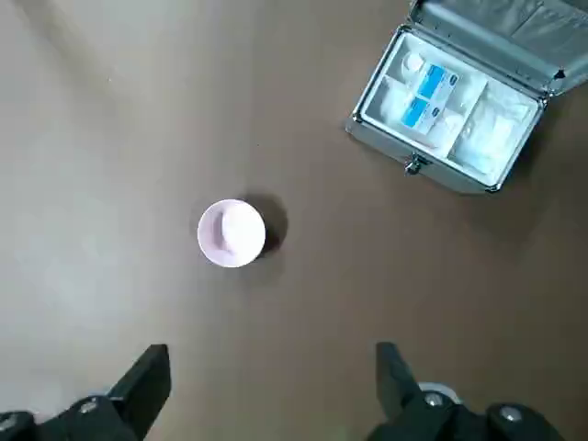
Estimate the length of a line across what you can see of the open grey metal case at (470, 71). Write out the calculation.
Actual size ≈ 25.1 cm
Edges: (396, 31), (543, 111)
Apparent size = √((543 − 396)² + (111 − 31)²) = 167 px
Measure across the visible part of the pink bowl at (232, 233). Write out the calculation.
Actual size ≈ 12.1 cm
Edges: (231, 199), (231, 267)
Apparent size = 267 − 199 = 68 px
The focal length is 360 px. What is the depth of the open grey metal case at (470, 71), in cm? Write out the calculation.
Distance from the camera = focal length × actual size ÷ apparent size = 360 × 25.1 ÷ 167 = 54.1 cm
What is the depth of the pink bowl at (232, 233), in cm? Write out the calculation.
Distance from the camera = focal length × actual size ÷ apparent size = 360 × 12.1 ÷ 68 = 64.1 cm
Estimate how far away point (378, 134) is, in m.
0.551
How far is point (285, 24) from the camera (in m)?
0.639
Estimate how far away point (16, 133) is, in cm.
66.5
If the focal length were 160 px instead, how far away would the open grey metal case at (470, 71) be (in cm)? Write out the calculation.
Distance from the camera = focal length × actual size ÷ apparent size = 160 × 25.1 ÷ 167 = 24.0 cm
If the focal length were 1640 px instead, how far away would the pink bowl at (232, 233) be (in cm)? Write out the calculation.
Distance from the camera = focal length × actual size ÷ apparent size = 1640 × 12.1 ÷ 68 = 291.8 cm
